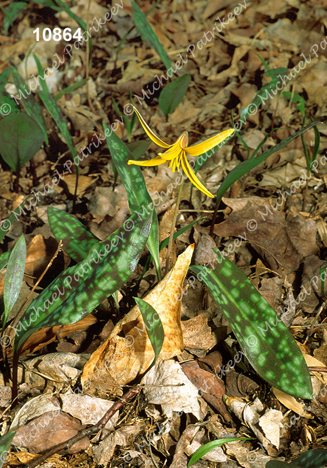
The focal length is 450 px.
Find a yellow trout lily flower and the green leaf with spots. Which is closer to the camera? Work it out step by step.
Yellow trout lily flower: at (180, 152), depth ≈ 24.1 cm
Green leaf with spots: at (135, 191), depth ≈ 30.0 cm
Comparison: 24.1 < 30.0
Closer: yellow trout lily flower
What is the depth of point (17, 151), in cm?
38.1
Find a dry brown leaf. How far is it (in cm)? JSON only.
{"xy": [136, 339], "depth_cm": 27.3}
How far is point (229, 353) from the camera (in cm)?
28.2
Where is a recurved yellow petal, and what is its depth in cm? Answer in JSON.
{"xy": [208, 143], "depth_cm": 21.8}
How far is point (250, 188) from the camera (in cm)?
41.1
